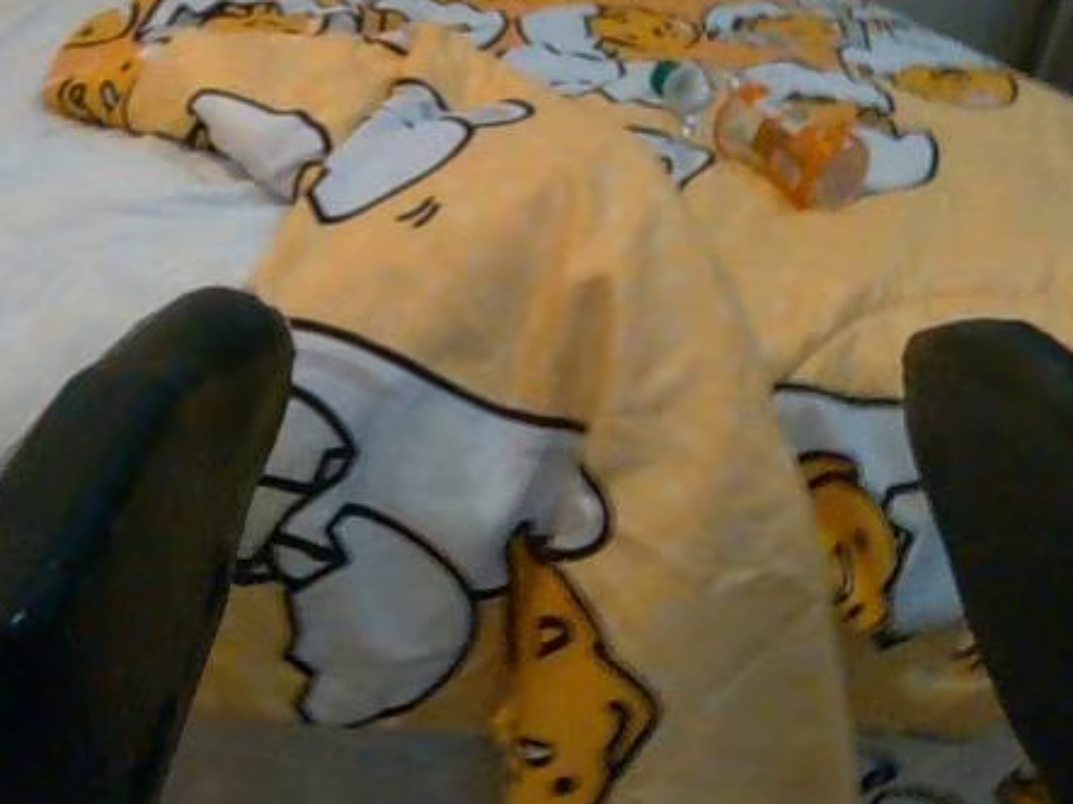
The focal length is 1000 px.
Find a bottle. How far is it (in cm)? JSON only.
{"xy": [800, 144], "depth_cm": 63.7}
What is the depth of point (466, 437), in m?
0.470
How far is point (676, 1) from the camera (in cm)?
107.7
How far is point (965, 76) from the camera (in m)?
0.900
